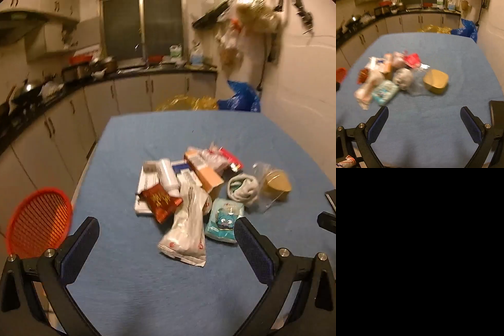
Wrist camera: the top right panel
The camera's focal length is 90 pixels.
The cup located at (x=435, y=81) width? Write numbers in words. eight centimetres
